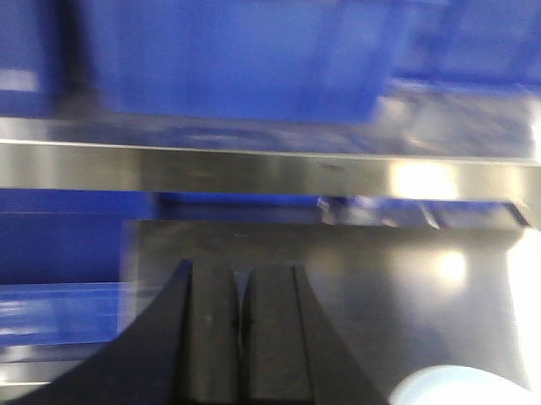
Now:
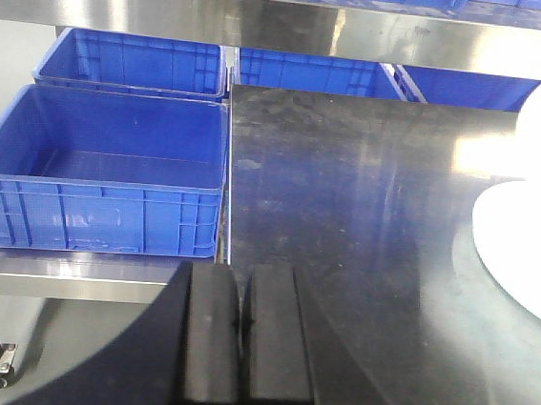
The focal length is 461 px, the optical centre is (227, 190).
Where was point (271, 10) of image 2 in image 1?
[164, 165]
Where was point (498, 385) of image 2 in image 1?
out of view
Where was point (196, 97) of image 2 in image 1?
hidden
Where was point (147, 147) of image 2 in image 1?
[67, 203]
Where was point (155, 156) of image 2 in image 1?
[77, 211]
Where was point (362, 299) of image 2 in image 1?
out of view
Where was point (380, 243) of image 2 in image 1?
out of view
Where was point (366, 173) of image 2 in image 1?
hidden
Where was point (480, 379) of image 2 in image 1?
out of view
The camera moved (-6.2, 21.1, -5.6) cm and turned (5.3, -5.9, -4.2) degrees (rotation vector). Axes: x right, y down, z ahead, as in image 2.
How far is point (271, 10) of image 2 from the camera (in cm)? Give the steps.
In image 1: (164, 165)
Lens distortion: small
Without the rotation = (164, 165) rotated by (-5.3, 5.9, 4.2) degrees = (212, 205)
Parallax in y = 205 − 10 = 195 px
Pixels from centre = 205 − 190 = 15 px
Depth = (focal length × move down − pixels from centre × move ahead) ÷ parallax = (461 × 21.1 − 15 × (-5.6)) ÷ 195 = (9727.1 − (-84)) ÷ 195 = 9811.1 ÷ 195 = 50.3 cm
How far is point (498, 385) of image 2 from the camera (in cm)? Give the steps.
In image 1: out of view, so can't triangulate
Estimated depth ≈ 27.6 cm
